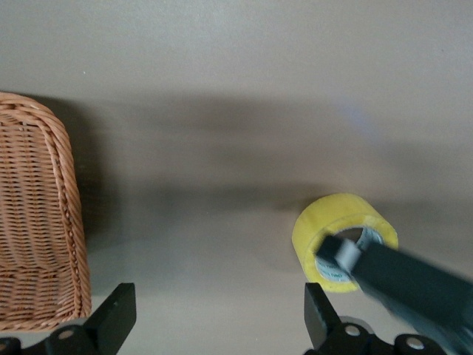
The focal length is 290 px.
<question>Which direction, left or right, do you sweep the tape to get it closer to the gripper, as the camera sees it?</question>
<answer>left</answer>
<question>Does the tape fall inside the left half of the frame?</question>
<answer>no</answer>
